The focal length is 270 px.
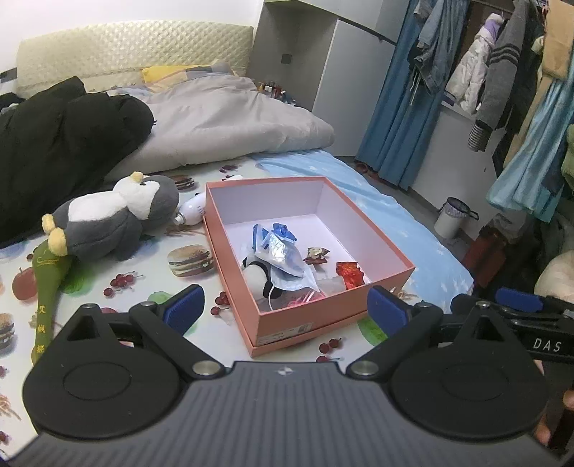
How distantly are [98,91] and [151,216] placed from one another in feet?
5.135

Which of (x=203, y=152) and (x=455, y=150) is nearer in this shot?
(x=203, y=152)

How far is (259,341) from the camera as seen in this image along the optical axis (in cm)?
36.3

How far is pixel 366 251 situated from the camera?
57.6 centimetres

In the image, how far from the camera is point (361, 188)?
917 millimetres

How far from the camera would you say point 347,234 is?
2.070 ft

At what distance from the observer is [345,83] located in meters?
1.938

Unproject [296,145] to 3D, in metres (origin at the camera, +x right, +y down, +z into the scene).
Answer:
(0.039, -0.320, 1.035)

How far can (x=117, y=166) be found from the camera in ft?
1.889

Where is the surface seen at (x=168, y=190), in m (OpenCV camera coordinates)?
(-0.260, -0.080, 0.546)

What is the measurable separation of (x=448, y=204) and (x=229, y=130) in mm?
1843

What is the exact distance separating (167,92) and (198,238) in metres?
1.025

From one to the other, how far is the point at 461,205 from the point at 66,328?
238.0 centimetres

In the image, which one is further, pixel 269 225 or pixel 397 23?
pixel 397 23

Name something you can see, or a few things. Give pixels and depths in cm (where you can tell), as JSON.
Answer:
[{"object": "grey-and-white penguin plush", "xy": [118, 216], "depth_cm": 45.4}, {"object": "clear plastic packet", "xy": [278, 250]}, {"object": "blue face mask", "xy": [287, 277], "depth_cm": 46.7}, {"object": "black padded coat", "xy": [61, 144]}, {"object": "bed", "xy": [118, 273], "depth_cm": 44.9}, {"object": "pink cardboard box", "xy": [301, 316], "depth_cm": 36.7}]

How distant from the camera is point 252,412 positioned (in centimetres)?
4.5

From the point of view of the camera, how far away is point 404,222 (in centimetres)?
82.7

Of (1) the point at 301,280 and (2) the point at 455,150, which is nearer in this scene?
(1) the point at 301,280
